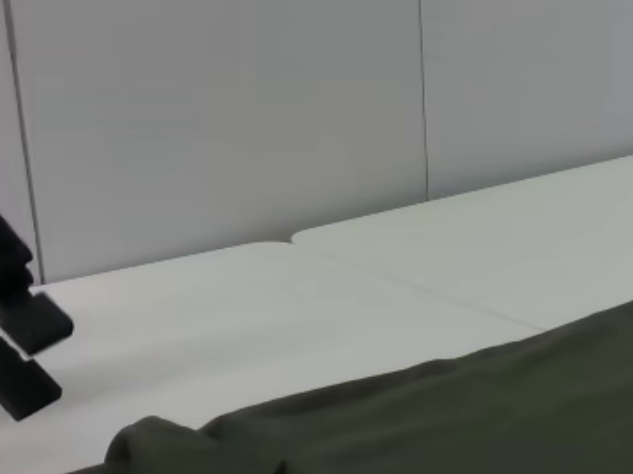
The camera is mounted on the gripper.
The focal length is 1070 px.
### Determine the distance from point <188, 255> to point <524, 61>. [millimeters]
It comes to 418 millimeters.

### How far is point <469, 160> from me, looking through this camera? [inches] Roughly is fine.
Roughly 43 inches.

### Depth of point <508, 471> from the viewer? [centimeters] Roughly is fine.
Depth: 50 centimeters.

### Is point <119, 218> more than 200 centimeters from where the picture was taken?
nope

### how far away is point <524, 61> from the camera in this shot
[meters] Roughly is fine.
1.10 meters.

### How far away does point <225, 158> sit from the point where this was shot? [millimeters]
Somewhere near 939 millimeters.

